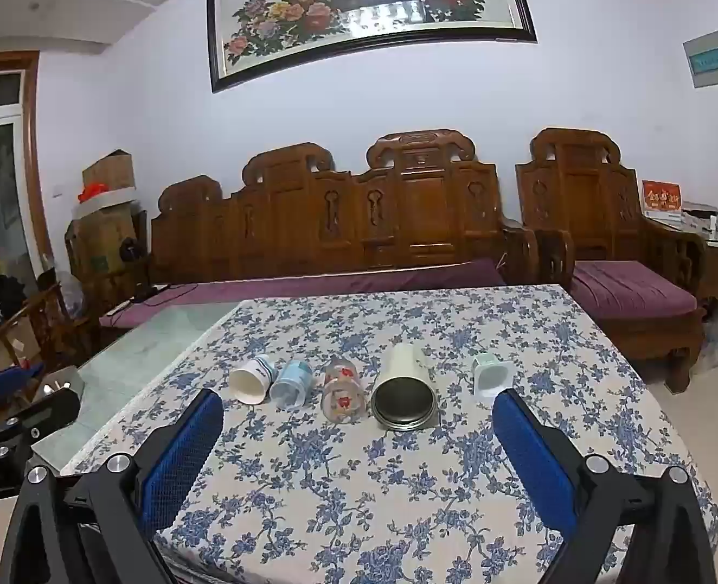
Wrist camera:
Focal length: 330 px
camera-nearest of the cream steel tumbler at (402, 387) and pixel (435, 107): The cream steel tumbler at (402, 387).
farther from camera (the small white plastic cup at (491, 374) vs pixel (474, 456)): The small white plastic cup at (491, 374).
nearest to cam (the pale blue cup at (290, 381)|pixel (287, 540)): Pixel (287, 540).
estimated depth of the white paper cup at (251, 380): 53.2 centimeters.
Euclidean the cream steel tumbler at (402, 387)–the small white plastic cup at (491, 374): 13.8 centimeters.
